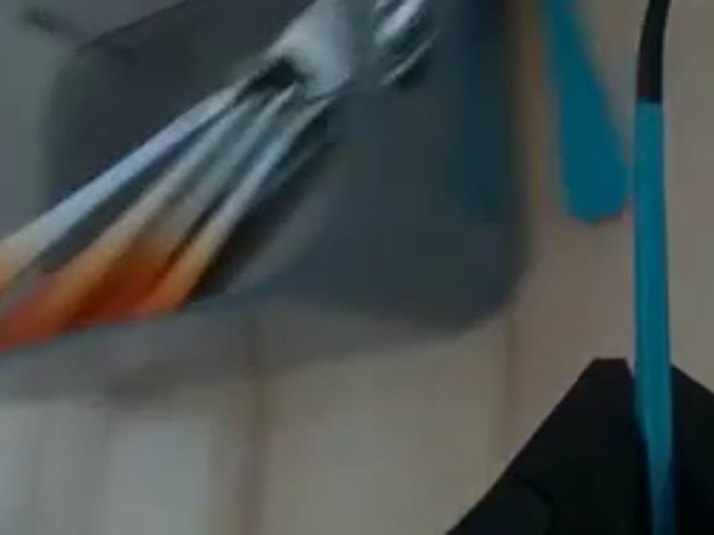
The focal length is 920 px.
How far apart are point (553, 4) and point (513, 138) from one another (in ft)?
0.120

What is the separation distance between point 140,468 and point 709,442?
9.01 inches

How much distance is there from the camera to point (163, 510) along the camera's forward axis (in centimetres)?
27.4

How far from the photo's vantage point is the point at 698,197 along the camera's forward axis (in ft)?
0.652

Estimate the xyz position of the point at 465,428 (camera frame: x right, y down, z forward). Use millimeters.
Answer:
(27, 39, 223)

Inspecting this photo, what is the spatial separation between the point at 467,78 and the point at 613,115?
1.71 inches

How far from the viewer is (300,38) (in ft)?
0.824

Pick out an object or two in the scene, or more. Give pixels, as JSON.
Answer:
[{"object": "blue handle", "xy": [647, 103]}]

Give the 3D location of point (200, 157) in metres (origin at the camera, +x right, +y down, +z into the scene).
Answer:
(-0.041, -0.030, 0.269)

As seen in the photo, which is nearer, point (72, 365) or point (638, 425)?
point (638, 425)

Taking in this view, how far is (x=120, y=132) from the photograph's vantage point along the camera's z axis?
0.319 metres

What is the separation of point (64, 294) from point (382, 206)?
9.5 centimetres

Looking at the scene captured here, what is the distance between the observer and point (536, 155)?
0.742 ft

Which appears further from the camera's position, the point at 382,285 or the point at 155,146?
the point at 155,146

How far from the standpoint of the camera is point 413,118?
24.9 cm

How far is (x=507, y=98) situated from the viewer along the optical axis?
0.768ft

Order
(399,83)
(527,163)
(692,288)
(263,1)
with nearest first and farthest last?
(692,288), (527,163), (399,83), (263,1)

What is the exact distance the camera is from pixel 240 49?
0.296m
